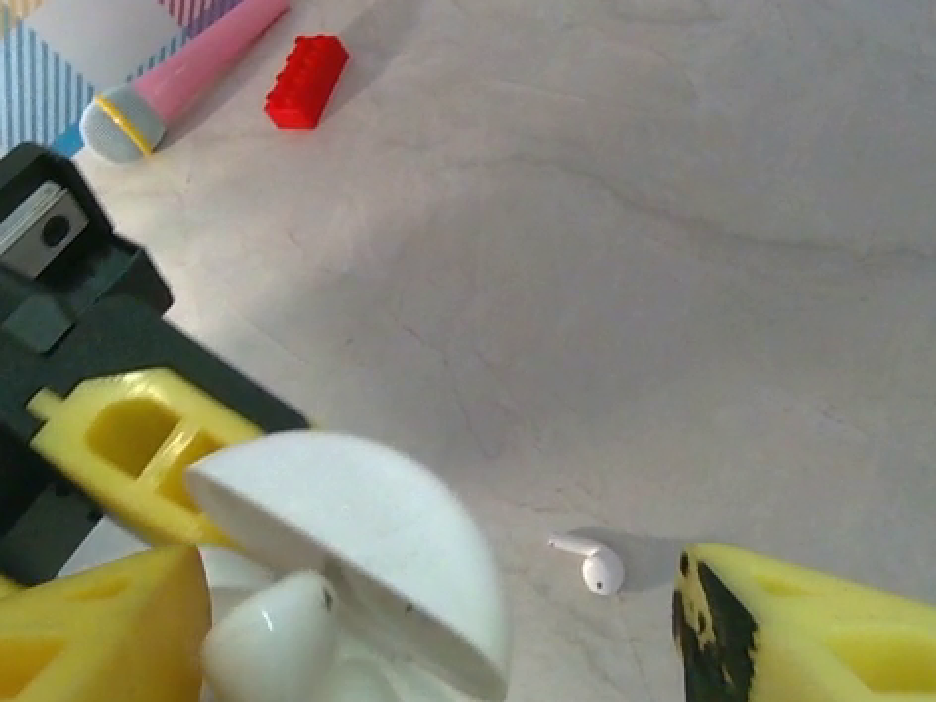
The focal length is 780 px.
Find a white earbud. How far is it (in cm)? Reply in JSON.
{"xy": [601, 568], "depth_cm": 29.9}
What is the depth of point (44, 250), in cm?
13.7
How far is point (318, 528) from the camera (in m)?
0.085
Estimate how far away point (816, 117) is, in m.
0.366
